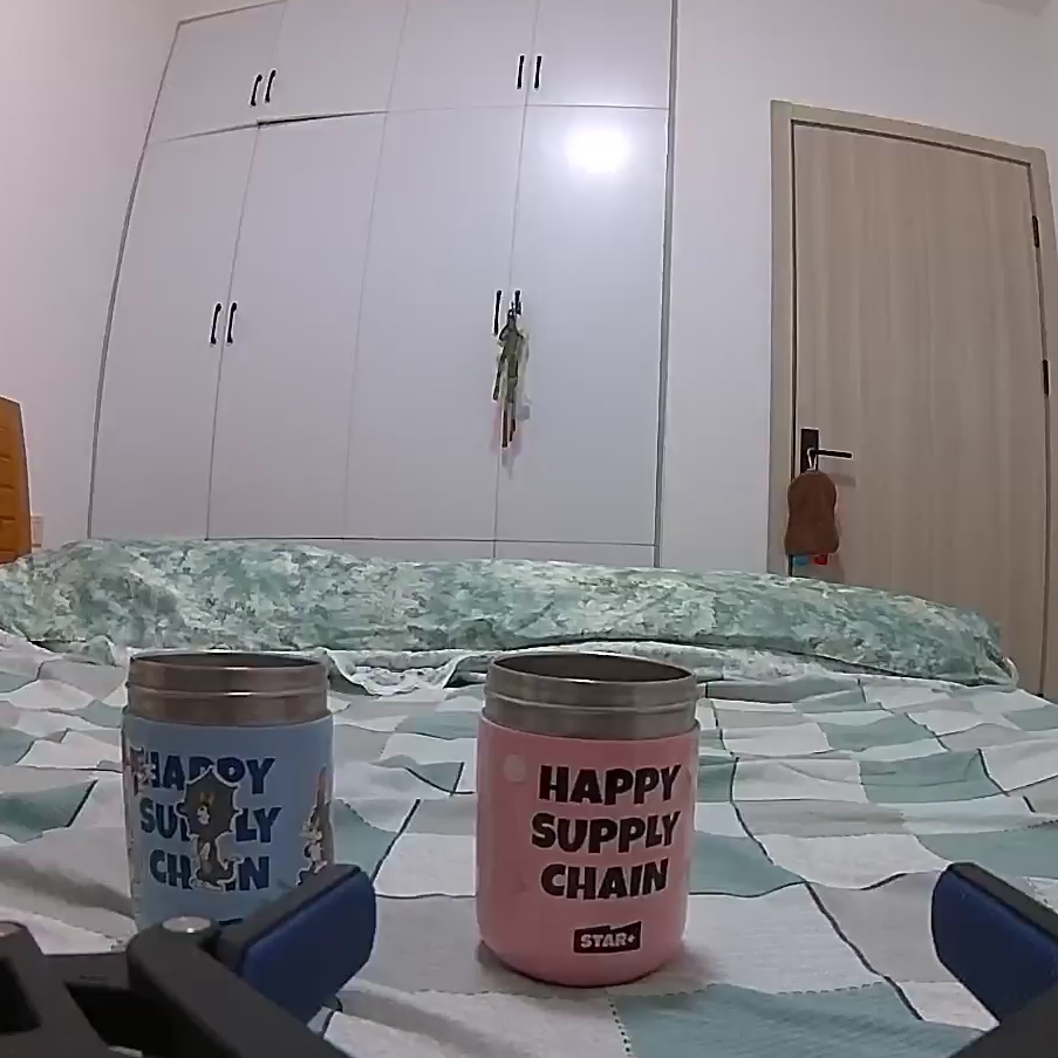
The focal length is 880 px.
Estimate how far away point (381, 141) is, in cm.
217.2
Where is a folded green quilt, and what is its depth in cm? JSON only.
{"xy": [485, 595], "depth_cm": 117.6}
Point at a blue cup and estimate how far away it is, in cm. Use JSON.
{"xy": [227, 789], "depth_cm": 25.6}
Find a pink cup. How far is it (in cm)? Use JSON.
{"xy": [587, 818], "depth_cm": 28.0}
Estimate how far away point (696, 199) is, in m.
2.243
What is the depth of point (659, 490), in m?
2.288
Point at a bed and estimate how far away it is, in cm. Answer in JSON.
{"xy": [778, 906], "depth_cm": 36.6}
